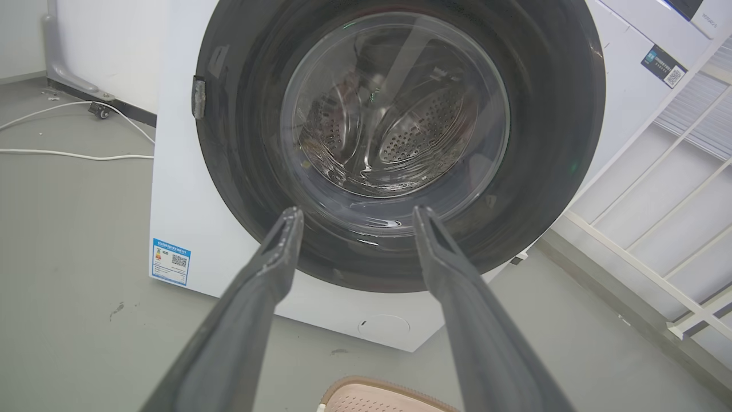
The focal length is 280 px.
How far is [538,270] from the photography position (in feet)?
4.520

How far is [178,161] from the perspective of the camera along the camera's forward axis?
41.9 cm

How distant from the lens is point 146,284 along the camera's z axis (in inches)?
22.86

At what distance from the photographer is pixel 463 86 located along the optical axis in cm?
36.6

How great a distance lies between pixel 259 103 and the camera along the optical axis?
36.1 centimetres

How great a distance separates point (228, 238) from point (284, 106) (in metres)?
0.271

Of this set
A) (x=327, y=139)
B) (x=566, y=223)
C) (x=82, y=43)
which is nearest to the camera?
(x=327, y=139)

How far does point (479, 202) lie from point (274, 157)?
0.312 metres

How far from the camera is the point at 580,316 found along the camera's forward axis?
1.203 m

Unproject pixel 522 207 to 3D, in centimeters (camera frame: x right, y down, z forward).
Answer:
(22.2, 1.5, 39.5)

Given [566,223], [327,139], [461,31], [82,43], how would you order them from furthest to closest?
[566,223]
[82,43]
[327,139]
[461,31]

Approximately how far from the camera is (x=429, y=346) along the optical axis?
2.516ft

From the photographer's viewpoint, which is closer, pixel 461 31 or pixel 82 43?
pixel 461 31

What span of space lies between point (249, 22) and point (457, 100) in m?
0.273

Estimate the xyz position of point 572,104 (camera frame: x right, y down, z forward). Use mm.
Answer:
(238, -107, 318)

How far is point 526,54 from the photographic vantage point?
1.000ft

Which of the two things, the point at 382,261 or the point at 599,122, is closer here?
the point at 599,122

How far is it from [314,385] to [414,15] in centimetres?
67.0

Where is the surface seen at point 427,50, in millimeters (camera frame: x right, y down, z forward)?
(76, -182, 346)

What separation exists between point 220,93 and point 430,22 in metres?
0.261

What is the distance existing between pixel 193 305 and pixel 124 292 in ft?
0.437

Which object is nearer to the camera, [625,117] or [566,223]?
[625,117]

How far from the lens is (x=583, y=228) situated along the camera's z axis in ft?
5.360
